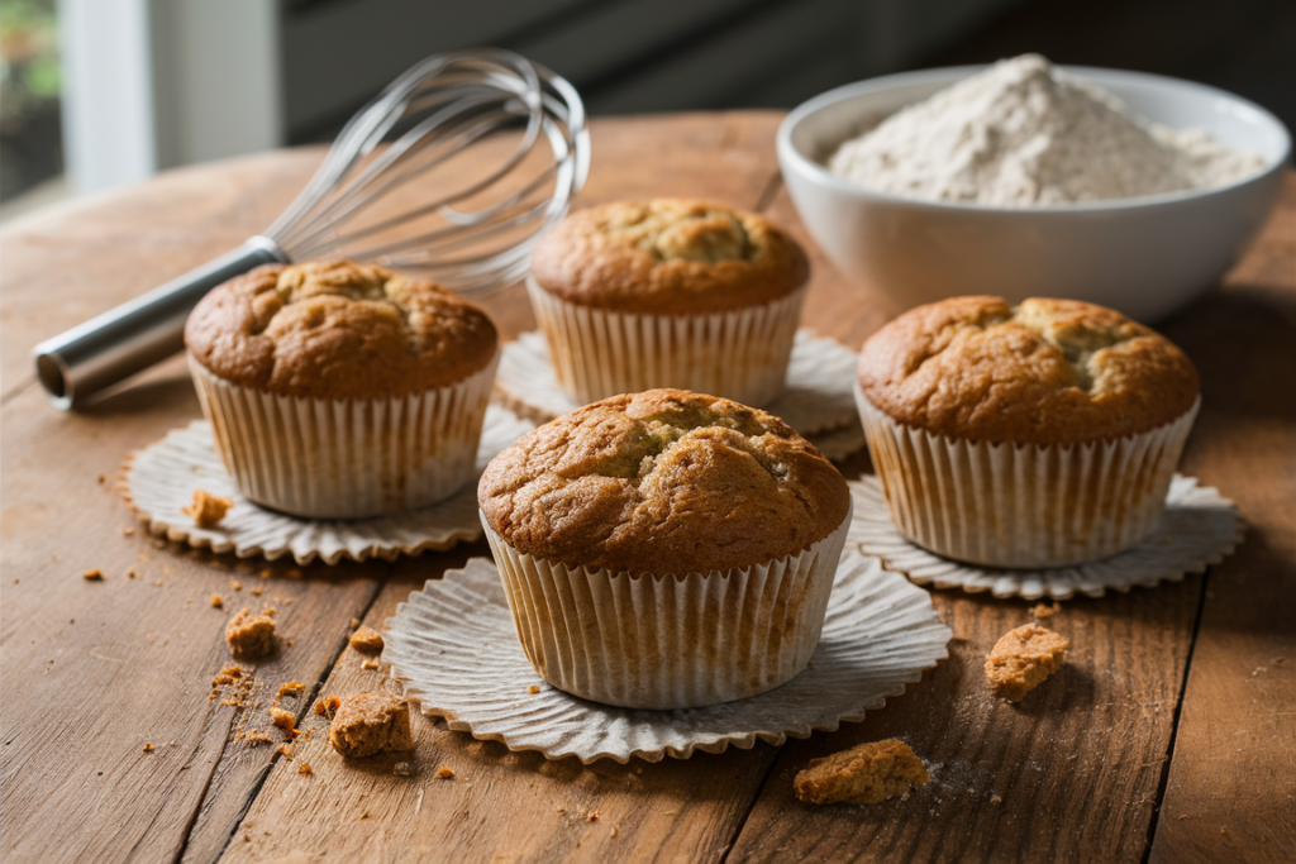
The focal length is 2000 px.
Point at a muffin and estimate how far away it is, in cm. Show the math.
Position in the image: (666, 548)
Opposite edges: (487, 533), (838, 561)
Size in pixels = √((838 - 487)² + (561 - 533)²) = 352 px
True size ≈ 7.1 cm
Distance = focal length · true size / size in pixels = 2000 · 7.1 / 352 = 40.3 cm
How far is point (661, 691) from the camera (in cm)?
40.4
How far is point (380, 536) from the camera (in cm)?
47.4
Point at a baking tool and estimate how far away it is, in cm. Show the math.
Position in the image: (365, 230)
Opposite edges: (42, 378), (582, 106)
Size in pixels = √((582 - 42)² + (378 - 106)²) = 605 px
True size ≈ 18.5 cm
Distance = focal length · true size / size in pixels = 2000 · 18.5 / 605 = 61.2 cm
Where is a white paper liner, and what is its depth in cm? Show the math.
Position in the image: (561, 724)
Opposite edges: (398, 678), (947, 654)
Size in pixels = √((947 - 398)² + (678 - 654)²) = 550 px
True size ≈ 11.4 cm
Distance = focal length · true size / size in pixels = 2000 · 11.4 / 550 = 41.5 cm
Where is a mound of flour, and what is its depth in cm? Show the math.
Position in the image: (1030, 144)
Opposite edges: (844, 144), (1259, 160)
Size in pixels = √((1259 - 844)² + (160 - 144)²) = 415 px
True size ≈ 11.9 cm
Distance = focal length · true size / size in pixels = 2000 · 11.9 / 415 = 57.3 cm
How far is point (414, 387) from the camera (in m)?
0.47
